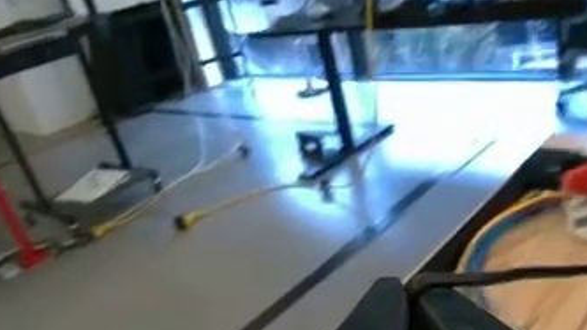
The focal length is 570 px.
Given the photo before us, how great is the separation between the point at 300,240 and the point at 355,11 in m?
1.022

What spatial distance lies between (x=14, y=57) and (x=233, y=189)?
48.56 inches

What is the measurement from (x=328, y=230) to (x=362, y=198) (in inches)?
11.97

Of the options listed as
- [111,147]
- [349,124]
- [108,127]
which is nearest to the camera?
[349,124]

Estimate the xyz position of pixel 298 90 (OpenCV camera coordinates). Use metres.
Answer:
(0.054, -0.571, 4.540)

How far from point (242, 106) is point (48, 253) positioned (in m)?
2.056

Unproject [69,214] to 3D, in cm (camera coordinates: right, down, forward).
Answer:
(-118.2, 26.9, 314.5)

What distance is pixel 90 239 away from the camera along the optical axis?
3.055 metres

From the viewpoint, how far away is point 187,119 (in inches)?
185.27

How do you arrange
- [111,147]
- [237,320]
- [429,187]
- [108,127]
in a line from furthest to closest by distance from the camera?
[111,147] > [108,127] > [429,187] > [237,320]

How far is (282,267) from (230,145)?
171.9 cm

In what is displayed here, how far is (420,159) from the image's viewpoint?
3.021 metres

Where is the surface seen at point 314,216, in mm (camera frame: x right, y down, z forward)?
(106, 244, 2692)

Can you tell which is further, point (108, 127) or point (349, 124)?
point (108, 127)

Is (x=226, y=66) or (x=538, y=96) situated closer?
(x=538, y=96)

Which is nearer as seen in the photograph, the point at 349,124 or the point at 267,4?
the point at 267,4

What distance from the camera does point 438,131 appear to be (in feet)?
10.989

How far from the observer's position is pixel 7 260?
299.4 centimetres

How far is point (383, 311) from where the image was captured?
8.4 centimetres

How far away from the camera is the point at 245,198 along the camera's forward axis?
10.062ft

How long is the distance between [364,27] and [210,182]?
4.787 feet

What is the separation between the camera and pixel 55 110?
14.087ft

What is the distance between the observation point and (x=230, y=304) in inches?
84.83
